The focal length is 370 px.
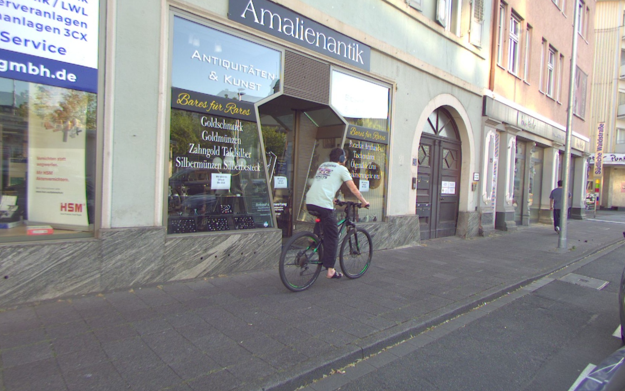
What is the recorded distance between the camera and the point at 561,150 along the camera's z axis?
54.9 feet

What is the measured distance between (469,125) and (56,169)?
9.36 meters

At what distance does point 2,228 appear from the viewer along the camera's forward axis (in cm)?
400

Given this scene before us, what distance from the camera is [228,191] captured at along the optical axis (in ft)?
20.1

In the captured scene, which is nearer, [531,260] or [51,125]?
[51,125]

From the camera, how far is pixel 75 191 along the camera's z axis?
4.71m

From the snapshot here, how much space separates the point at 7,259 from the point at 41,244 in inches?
11.3

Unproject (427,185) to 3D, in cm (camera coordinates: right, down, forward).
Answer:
(280, -23, 918)

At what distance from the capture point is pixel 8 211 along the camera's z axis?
13.7 ft

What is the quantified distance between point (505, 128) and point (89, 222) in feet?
38.4

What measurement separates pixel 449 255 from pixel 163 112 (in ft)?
18.9

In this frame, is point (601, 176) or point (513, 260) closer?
point (513, 260)

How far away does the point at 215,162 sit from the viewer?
574 cm

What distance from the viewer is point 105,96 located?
3996mm

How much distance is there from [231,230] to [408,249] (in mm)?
4003

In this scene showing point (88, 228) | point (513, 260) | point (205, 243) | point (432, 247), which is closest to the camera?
point (88, 228)

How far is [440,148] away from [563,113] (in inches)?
377

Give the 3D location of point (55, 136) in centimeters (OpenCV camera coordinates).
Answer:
(-292, -65, 412)

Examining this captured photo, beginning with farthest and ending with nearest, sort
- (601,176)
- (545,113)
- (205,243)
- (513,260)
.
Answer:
(601,176)
(545,113)
(513,260)
(205,243)

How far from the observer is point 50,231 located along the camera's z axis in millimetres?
3844

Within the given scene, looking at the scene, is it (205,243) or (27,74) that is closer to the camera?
(27,74)

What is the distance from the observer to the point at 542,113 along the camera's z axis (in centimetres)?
1353

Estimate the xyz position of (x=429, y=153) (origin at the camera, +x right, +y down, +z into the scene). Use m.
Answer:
(2.89, -1.01, 9.26)
